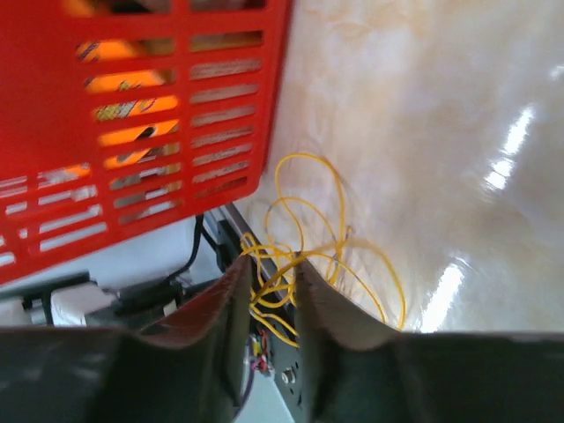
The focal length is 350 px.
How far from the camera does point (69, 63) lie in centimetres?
14.1

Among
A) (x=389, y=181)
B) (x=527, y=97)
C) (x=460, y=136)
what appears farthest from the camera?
(x=389, y=181)

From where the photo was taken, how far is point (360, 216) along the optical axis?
17.5cm

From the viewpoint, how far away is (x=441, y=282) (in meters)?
0.14

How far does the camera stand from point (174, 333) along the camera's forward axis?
6.9 cm

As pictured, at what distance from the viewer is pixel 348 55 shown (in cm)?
15.7

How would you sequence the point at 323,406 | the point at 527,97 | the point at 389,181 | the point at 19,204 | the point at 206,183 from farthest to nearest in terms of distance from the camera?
1. the point at 206,183
2. the point at 19,204
3. the point at 389,181
4. the point at 527,97
5. the point at 323,406

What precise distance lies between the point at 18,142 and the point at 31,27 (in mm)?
50

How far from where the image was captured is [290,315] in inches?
11.24

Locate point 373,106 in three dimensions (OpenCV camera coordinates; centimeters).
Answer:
(4.0, -4.7, 15.1)

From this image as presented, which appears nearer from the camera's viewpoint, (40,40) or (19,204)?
(40,40)

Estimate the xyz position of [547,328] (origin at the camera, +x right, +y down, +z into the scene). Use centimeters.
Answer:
(8.2, 3.5, 10.5)

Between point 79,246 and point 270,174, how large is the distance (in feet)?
0.44

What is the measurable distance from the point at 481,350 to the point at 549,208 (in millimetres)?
87

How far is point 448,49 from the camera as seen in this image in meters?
0.11

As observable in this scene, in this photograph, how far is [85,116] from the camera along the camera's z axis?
0.16 metres

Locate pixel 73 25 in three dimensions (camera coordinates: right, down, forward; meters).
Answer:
(-0.082, -0.074, 0.134)

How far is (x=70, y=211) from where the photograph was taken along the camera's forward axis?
0.611 ft

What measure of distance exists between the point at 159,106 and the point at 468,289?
6.45 inches

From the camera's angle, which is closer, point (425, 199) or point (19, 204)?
point (425, 199)

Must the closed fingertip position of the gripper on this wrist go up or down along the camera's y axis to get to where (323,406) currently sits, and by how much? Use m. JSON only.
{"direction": "down", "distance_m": 0.020}

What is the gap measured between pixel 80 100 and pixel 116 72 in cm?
2.1

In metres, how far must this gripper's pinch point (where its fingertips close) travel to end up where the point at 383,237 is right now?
0.05

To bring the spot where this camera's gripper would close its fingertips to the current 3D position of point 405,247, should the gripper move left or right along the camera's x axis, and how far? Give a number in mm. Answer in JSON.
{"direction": "right", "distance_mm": 58}

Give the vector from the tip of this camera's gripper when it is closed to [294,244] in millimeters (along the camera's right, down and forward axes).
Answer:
(13, 2, 102)

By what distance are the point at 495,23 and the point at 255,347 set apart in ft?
1.10

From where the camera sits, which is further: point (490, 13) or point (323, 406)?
point (490, 13)
